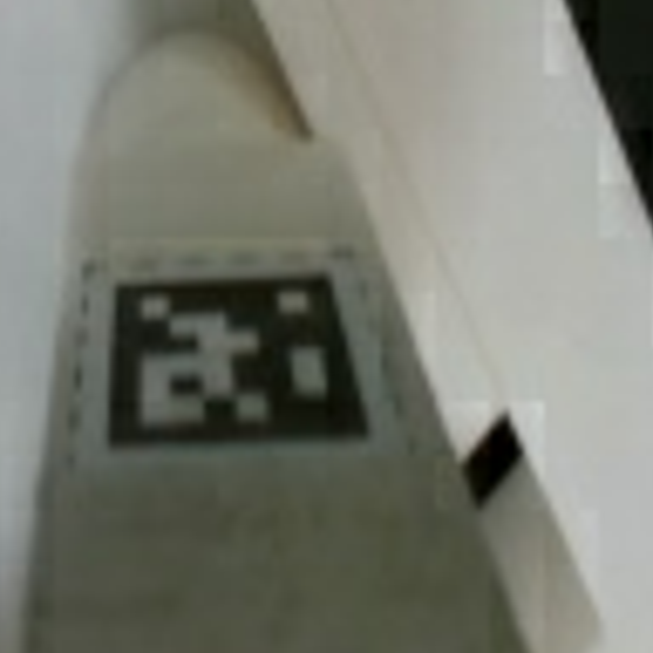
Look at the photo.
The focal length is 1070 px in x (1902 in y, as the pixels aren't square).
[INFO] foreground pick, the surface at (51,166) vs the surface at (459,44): the surface at (459,44)
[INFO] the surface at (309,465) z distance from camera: 3 inches
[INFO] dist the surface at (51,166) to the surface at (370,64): 2 inches
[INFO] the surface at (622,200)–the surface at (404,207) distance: 1 inch
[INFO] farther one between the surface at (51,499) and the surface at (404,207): the surface at (404,207)
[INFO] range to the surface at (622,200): 5 inches
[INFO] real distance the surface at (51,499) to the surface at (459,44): 3 inches
